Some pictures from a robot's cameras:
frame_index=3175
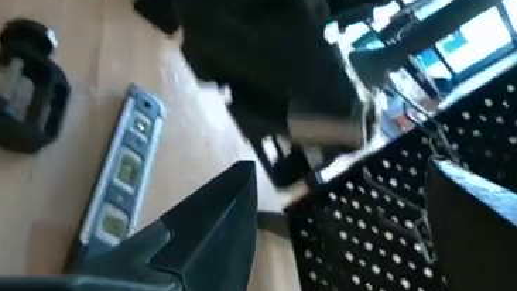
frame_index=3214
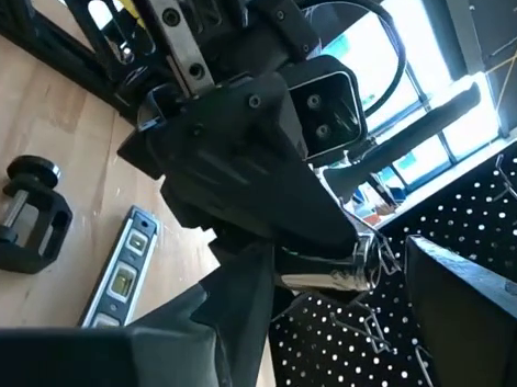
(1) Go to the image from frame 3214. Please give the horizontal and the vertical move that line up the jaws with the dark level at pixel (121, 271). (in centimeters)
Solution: 20.5 cm to the left and 15.2 cm down, roughly.
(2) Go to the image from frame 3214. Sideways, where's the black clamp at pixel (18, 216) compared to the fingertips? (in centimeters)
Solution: Probably 26.6 cm to the left.
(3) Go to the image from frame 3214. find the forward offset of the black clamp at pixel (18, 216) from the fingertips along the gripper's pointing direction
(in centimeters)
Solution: Estimated 18.4 cm.
